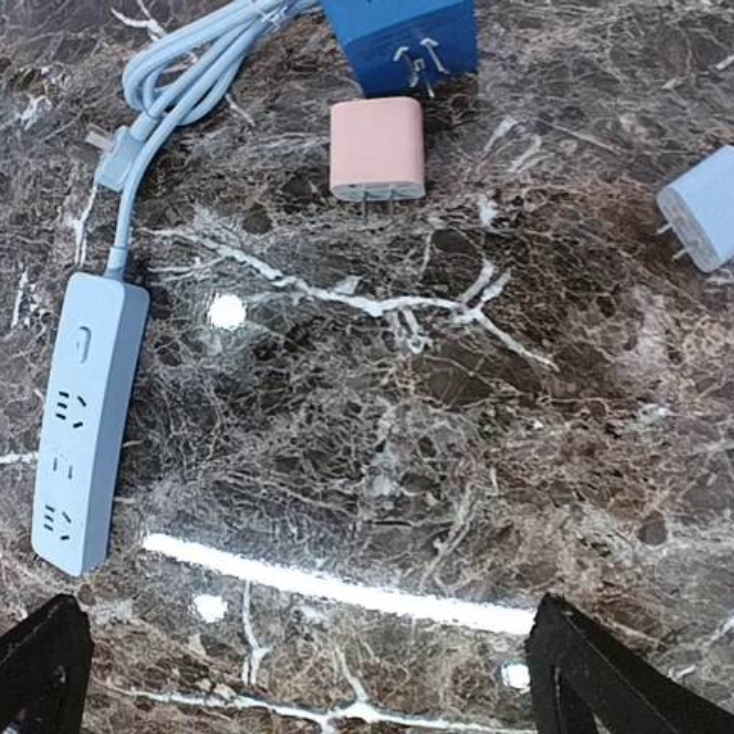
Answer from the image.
[request] Approaching the blue power strip located at x=404, y=46 to sweep it apart from the grey power strip located at x=104, y=312: come at it from the left or right, in camera terms?
[reply] left
[request] Of the two upright gridlines in a rule-of-thirds overlay, which one, left or right, is more distant from the grey power strip located at x=104, y=312?
[reply] right
[request] Rotating the picture 90 degrees counterclockwise, which would sit farther right, the pink charger or the grey power strip located at x=104, y=312?
[reply] the grey power strip
